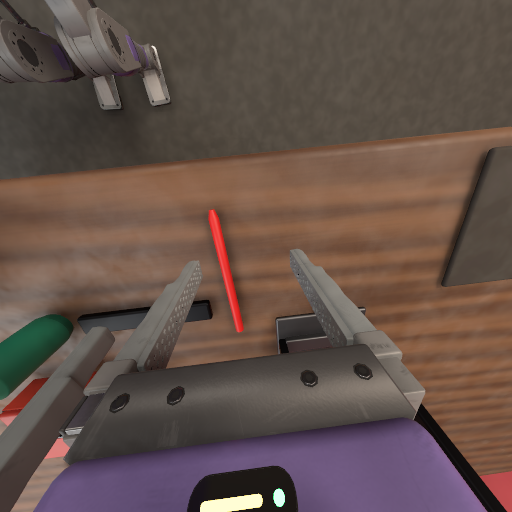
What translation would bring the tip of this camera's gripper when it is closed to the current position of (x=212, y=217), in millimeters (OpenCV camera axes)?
(-39, -50, 37)

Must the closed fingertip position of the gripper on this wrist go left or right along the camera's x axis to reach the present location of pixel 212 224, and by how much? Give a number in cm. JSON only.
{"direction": "left", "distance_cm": 4.0}

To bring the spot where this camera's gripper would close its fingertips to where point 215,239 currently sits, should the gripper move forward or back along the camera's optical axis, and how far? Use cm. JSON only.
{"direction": "forward", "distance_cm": 4.7}

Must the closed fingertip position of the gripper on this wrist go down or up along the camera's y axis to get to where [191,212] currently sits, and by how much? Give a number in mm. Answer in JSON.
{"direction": "up", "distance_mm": 57}

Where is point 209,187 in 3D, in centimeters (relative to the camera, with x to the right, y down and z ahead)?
(-5.2, -7.6, 20.3)

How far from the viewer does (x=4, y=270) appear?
0.225m

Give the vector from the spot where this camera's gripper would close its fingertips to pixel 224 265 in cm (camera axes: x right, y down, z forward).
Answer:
(-3.0, 0.5, 6.1)

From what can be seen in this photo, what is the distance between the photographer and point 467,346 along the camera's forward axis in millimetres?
339

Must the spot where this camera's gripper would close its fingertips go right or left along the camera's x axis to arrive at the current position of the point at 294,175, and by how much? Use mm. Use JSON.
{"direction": "right", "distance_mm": 52}

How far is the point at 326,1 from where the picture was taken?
0.696 m

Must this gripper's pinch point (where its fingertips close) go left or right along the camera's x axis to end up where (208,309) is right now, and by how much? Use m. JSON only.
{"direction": "left", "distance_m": 0.056}

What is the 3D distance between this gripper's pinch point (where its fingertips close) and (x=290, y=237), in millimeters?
89

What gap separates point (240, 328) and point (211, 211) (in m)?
0.172

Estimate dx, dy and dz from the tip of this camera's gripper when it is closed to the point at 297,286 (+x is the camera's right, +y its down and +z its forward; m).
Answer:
(0.069, 0.037, 0.095)

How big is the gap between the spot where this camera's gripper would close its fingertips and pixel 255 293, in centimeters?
10.6

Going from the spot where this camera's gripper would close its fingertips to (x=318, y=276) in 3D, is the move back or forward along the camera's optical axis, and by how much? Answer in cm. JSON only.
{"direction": "back", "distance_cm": 5.0}

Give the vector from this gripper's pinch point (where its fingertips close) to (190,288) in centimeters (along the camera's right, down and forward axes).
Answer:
(-3.8, 1.7, -3.4)

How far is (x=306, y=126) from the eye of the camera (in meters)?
0.850
